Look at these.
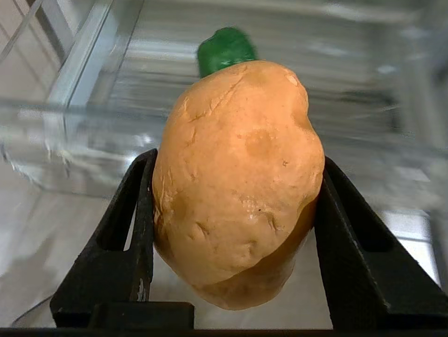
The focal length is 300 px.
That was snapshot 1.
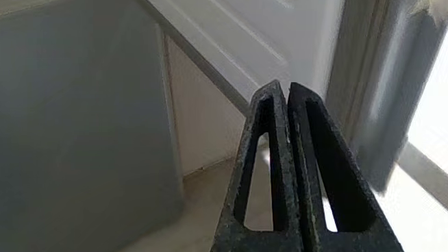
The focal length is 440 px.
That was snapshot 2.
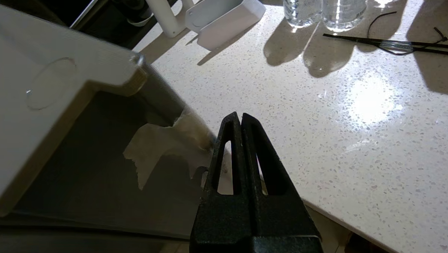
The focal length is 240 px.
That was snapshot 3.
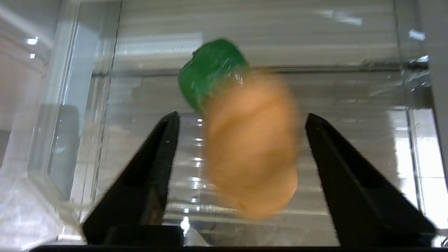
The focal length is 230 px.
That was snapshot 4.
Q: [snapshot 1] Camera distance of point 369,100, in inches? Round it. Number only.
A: 20
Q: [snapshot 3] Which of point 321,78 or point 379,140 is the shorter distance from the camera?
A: point 379,140
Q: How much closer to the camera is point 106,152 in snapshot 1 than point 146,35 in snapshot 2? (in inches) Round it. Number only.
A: 24
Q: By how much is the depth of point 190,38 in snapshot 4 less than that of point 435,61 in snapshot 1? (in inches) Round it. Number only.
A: 3
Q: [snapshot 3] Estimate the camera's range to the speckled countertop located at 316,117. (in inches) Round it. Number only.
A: 15
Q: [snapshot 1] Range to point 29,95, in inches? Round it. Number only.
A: 12
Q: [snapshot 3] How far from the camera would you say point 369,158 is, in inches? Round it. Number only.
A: 13
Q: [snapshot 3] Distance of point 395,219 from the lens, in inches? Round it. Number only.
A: 11
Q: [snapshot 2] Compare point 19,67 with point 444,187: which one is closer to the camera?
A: point 444,187
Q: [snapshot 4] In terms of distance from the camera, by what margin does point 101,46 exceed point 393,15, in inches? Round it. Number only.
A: 2
